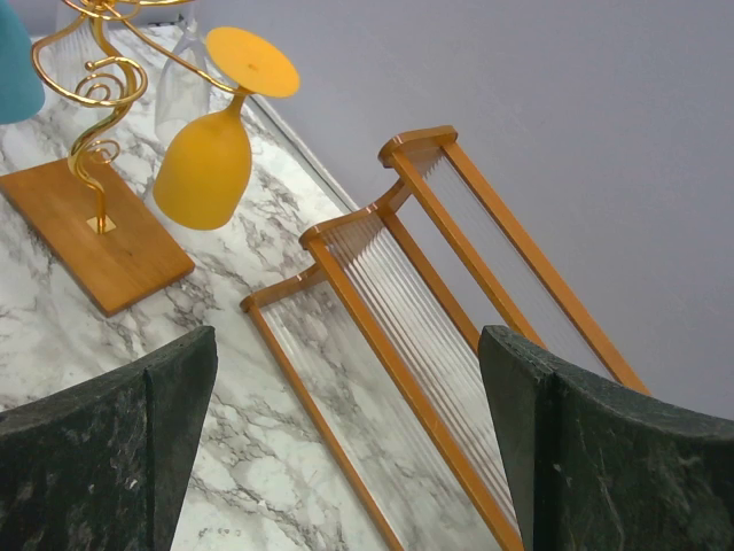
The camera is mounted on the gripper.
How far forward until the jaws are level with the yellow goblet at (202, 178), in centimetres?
~24.1cm

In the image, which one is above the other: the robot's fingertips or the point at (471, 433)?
the robot's fingertips

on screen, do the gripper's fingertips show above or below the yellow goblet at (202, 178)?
below

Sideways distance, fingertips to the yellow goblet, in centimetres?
left: 13.6cm

